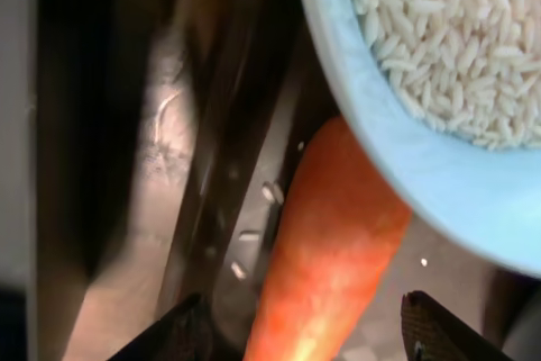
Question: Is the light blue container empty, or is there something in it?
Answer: There is something in it

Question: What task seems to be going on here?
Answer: Possibly picking up a carrot

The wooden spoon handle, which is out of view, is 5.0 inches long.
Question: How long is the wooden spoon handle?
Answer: The wooden spoon handle is 5.0 inches long.

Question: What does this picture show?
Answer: A close-up view shows an orange carrot-like object beside a light blue bowl of white rice, with a few loose grains on the surface and dark gripper tips at the bottom edge.

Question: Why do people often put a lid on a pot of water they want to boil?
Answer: A lid traps heat, so the water boils faster.

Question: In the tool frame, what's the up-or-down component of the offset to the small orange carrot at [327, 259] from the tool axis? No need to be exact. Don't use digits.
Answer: up two centimetres

